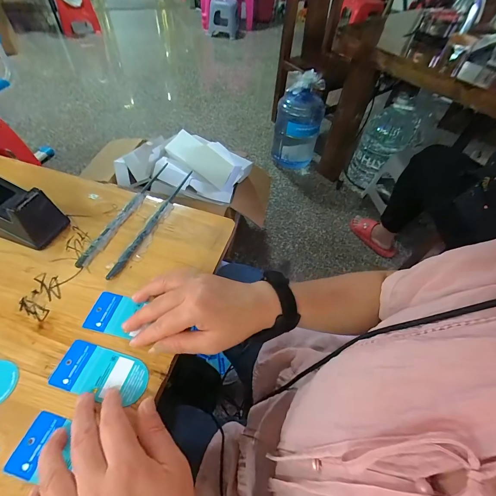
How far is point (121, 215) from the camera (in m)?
0.419
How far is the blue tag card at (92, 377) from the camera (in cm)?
28.7
